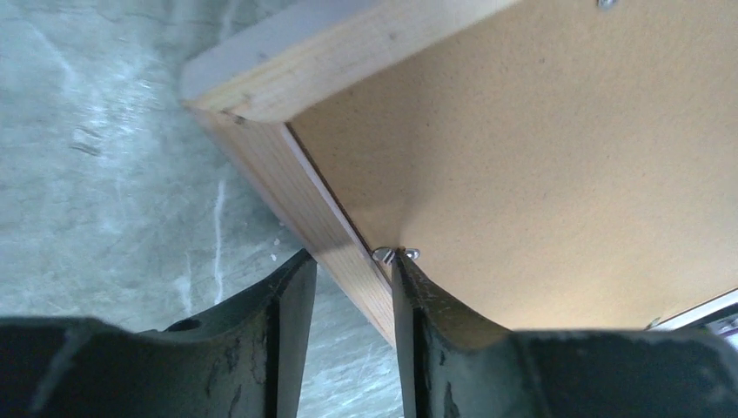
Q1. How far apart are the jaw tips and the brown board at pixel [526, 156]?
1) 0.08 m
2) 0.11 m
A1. 1) 0.08 m

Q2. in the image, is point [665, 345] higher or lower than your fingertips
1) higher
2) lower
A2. 2) lower

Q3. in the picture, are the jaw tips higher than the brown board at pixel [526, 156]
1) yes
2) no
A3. 2) no

